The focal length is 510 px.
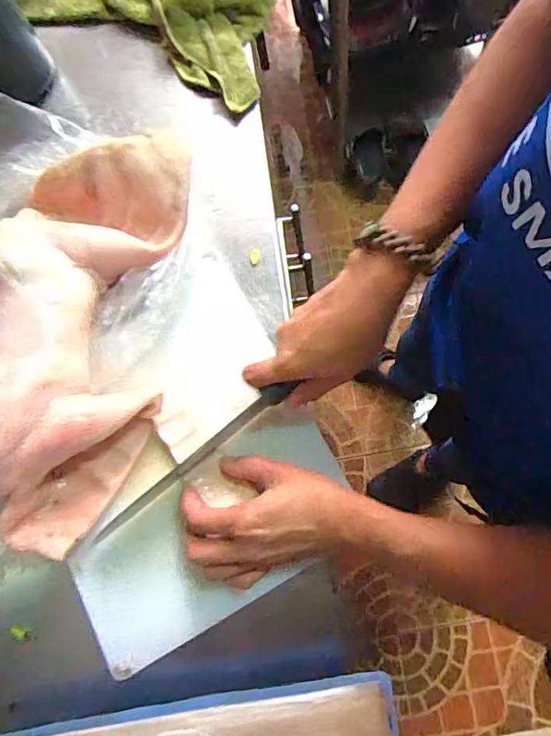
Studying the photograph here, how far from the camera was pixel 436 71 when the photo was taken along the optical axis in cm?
133.6

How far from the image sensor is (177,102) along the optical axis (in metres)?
0.514

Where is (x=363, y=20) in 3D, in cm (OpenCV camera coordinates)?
(21.7, -83.7, 119.8)

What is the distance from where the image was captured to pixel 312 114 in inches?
54.78

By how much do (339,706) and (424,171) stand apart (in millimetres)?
344

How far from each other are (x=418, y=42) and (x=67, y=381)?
1319mm

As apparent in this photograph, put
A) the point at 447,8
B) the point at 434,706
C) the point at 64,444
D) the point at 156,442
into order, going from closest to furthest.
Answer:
the point at 64,444 → the point at 156,442 → the point at 434,706 → the point at 447,8

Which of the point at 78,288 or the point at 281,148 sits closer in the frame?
the point at 78,288

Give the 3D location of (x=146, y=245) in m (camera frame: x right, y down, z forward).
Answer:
(-0.103, -0.101, 0.434)

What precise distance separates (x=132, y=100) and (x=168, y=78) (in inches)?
1.66

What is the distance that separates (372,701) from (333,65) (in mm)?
1390

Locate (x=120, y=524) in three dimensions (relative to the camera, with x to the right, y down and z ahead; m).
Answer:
(-0.116, 0.120, 0.412)

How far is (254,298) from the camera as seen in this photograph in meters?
0.457

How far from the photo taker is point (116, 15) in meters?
0.544

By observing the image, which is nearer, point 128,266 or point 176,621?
point 176,621

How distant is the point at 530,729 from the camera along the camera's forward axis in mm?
1004

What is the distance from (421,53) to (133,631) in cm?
143.9

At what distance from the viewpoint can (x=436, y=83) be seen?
136.5 centimetres

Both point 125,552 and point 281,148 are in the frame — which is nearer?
point 125,552

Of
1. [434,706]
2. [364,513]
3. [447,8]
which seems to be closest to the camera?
[364,513]

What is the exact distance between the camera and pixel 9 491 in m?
0.377

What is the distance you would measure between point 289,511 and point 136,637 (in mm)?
157

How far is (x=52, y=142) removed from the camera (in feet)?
1.495
